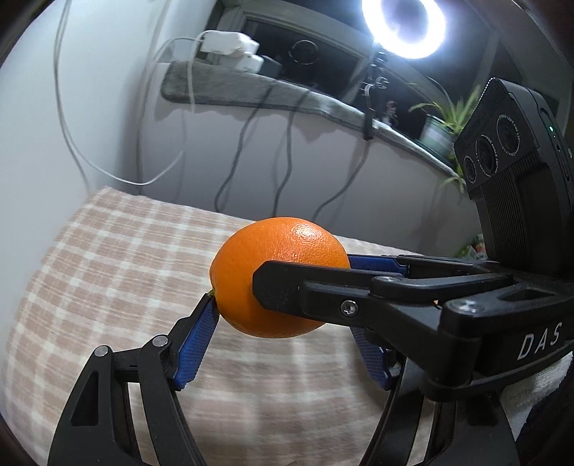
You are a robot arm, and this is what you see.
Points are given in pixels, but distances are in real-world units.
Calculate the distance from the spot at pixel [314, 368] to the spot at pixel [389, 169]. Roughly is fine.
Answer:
48 cm.
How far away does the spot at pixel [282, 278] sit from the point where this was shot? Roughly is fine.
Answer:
8 cm.
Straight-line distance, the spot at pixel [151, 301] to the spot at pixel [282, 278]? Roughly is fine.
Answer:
16 cm.
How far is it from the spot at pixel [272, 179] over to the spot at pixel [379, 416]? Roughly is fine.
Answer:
46 cm.
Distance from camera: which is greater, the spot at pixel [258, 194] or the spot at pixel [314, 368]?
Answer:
The spot at pixel [258, 194].
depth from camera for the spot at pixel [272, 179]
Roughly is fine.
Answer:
47 cm.
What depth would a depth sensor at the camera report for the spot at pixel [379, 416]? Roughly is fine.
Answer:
15 cm.
